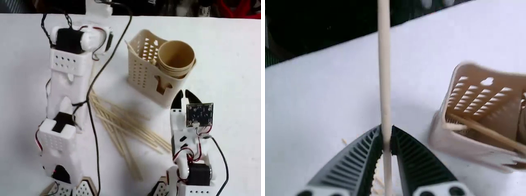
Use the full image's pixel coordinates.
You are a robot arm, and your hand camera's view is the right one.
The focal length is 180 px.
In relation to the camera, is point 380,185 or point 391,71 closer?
point 380,185

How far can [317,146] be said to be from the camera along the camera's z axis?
1.074 ft

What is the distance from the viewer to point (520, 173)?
28.6 centimetres

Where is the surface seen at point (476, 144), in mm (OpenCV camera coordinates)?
(76, 44, 174)

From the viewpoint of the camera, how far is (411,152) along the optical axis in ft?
0.34

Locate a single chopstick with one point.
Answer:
(383, 73)

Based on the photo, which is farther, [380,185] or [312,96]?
[312,96]

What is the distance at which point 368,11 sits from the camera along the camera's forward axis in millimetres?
639

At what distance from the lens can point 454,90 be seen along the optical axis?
23.8cm

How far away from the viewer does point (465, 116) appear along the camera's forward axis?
300 mm

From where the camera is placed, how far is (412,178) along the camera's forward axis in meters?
0.09

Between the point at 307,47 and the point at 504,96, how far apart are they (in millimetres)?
771

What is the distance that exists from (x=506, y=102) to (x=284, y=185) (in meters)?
0.36

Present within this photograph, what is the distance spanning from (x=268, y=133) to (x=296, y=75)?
120 mm

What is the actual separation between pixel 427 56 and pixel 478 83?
0.17 meters

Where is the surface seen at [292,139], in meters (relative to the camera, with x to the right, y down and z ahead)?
(-0.187, 0.075, 0.335)

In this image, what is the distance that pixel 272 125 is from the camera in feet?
1.14
